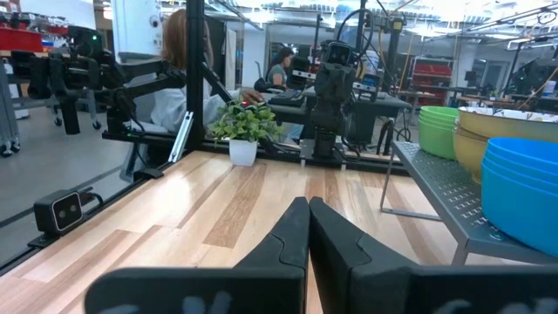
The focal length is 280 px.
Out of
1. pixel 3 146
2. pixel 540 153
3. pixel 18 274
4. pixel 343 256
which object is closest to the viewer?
pixel 343 256

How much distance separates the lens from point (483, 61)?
3.656 meters

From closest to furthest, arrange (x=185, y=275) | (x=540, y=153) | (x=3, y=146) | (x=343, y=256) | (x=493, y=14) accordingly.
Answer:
(x=185, y=275), (x=343, y=256), (x=540, y=153), (x=3, y=146), (x=493, y=14)

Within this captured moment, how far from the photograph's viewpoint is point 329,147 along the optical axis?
74.4cm

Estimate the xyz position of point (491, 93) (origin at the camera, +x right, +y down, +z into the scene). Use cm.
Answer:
(276.1, -85.5, 368.1)

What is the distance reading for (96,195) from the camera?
0.453 m

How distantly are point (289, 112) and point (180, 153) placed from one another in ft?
1.944

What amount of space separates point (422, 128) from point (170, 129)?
2.258 feet

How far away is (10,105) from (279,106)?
9.136 feet

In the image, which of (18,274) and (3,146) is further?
(3,146)

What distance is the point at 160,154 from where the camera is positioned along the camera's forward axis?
2.632 ft

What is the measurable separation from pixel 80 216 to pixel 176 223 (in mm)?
132

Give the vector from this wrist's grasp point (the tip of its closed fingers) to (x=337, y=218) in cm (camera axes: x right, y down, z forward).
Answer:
(0.7, -0.1, -2.4)

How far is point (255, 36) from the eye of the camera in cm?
412.8

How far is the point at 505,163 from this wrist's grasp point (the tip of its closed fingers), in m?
0.181

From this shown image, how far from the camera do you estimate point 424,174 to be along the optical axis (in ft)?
1.124

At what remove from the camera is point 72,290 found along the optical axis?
299 millimetres

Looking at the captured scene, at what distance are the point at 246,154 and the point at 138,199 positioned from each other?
0.265 m

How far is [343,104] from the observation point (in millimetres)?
691

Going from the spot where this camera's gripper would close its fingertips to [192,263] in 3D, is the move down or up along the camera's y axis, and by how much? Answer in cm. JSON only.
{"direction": "down", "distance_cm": 11.3}

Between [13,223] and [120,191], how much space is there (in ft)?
5.680

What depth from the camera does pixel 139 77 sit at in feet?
2.496

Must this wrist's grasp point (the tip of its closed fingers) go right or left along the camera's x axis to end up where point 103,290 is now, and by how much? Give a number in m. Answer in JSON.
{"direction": "left", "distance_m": 0.034}

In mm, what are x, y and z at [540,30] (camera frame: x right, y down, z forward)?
(3177, -1563, 3438)

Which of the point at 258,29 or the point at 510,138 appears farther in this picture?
the point at 258,29

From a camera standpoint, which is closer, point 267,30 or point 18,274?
point 18,274

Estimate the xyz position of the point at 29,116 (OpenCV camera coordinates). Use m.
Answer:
(-3.411, -0.577, 3.806)
